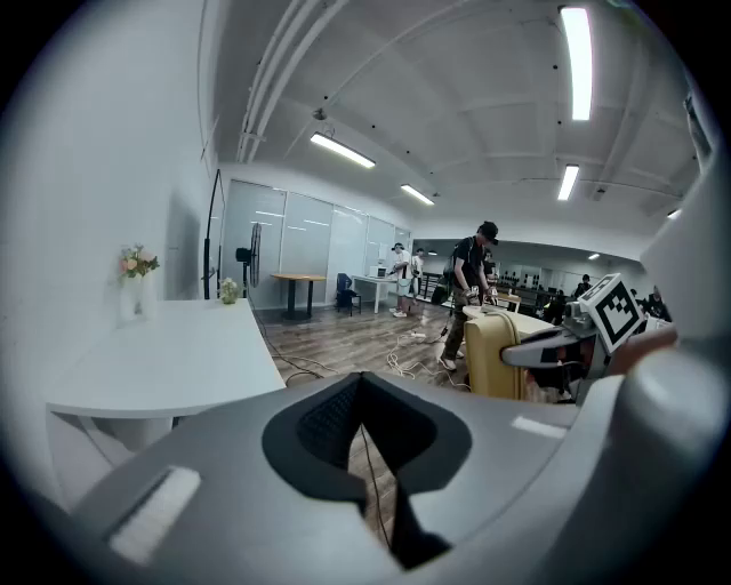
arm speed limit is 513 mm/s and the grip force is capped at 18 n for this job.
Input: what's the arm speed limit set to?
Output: 513 mm/s
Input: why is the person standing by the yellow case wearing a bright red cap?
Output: the cap that person is wearing is actually black, not red.
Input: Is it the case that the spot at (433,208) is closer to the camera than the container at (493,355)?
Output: no
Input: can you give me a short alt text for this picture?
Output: fisheye view past a gripper into a bright workshop with a white table, flowers and several people.
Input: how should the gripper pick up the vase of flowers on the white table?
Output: grip the vase gently around its body, keep it upright and avoid squashing the blooms.
